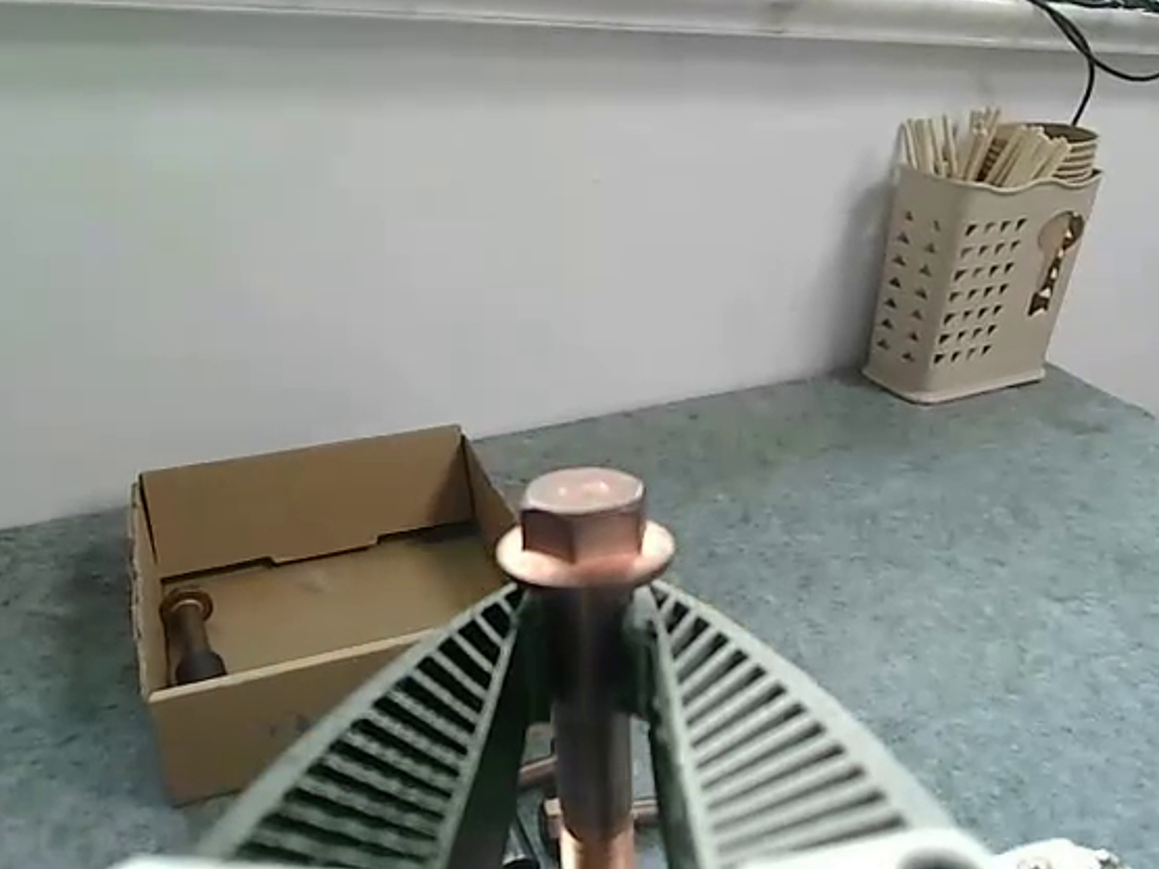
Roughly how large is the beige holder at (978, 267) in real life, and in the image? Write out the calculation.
Real size ≈ 15.4 cm
Edges: (960, 395), (996, 187)
Size in the image = √((996 − 960)² + (395 − 187)²) = 211 px
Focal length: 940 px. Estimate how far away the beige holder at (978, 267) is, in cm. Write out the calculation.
Depth = focal length × real size ÷ size in the image = 940 × 15.4 ÷ 211 = 68.6 cm
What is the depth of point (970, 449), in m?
0.632
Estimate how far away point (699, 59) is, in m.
0.544
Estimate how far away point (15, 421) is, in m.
0.451
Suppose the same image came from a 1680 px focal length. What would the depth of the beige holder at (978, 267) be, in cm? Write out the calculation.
Depth = focal length × real size ÷ size in the image = 1680 × 15.4 ÷ 211 = 122.6 cm
